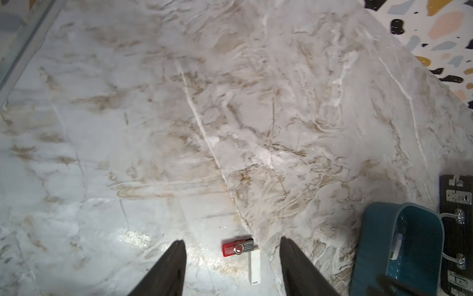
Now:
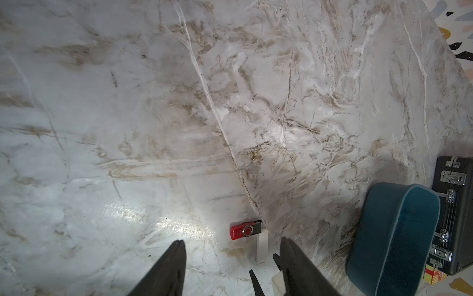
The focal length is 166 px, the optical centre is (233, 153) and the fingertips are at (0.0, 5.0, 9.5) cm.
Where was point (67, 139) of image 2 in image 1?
[87, 166]
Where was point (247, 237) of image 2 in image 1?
[239, 255]
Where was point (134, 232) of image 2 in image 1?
[135, 246]
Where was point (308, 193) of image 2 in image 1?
[299, 212]
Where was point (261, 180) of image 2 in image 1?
[251, 200]
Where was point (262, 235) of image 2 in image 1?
[254, 253]
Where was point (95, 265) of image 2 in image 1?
[100, 276]
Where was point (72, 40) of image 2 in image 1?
[98, 92]
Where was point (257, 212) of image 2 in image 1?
[248, 230]
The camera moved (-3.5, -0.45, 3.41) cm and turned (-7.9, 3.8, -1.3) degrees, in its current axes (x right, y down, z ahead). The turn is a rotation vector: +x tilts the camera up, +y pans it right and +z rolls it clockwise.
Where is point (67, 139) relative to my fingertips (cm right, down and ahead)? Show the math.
In image 1: (87, 166)
Lens distortion: small
Corrected for the turn = (87, 166) rotated by (7.9, -3.8, 1.3) degrees = (66, 140)
Shift in x = 66 - 67 = -1 px, too small to triangulate
Estimated depth ≈ 17.9 cm
Right of the camera = (x - centre x) · depth / focal length = (67 - 233) · 17.9 / 166 = -17.9 cm
Down from the camera = (y - centre y) · depth / focal length = (139 - 153) · 17.9 / 166 = -1.5 cm
From the fingertips = (right, down, depth) - fingertips = (-17.9, -1.5, 17.9) - (0.0, 5.0, 9.5) = (-17.9, -6.5, 8.4) cm
Between the fingers? no
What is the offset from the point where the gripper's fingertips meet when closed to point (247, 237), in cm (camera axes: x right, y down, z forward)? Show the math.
In image 1: (239, 255)
Lens distortion: small
Corrected for the turn = (239, 255) rotated by (7.9, -3.8, 1.3) degrees = (226, 226)
Shift in x = 226 - 247 = -21 px
Pixels from centre = 226 - 233 = -7 px
Depth = (focal length · move right - pixels from centre · move ahead) / shift = (166 · (-3.5) - (-7) · 3.41) / (-21) = (-581 - (-23.87)) / (-21) = -557.13 / (-21) = 26.5 cm
Right of the camera ≈ 2.2 cm
Down from the camera ≈ 12.6 cm
From the fingertips = (right, down, depth) - fingertips = (2.2, 12.6, 26.5) - (0.0, 5.0, 9.5) = (2.2, 7.6, 17.0) cm
Between the fingers? no
